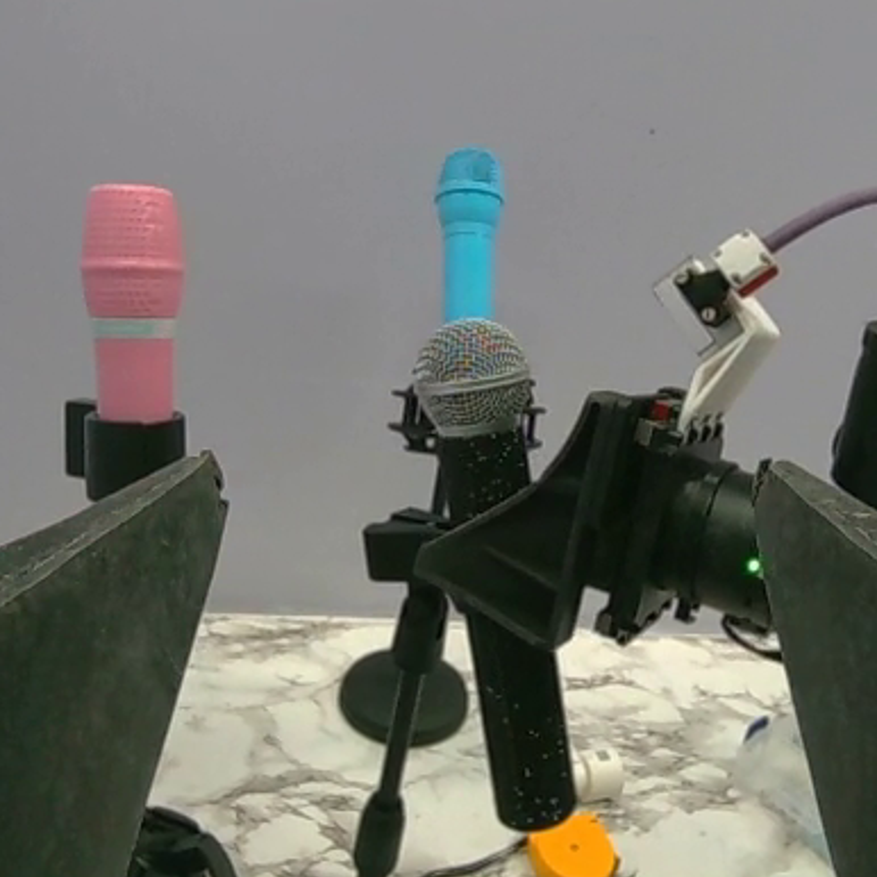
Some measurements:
If the blue microphone seen at 469,189 is to end up where the pink microphone seen at 132,264 is now, must it go left or right in the camera view?
left

To put the blue microphone seen at 469,189 on the opposite side of the pink microphone seen at 132,264 in the camera's view, should it be moved right or left?
left

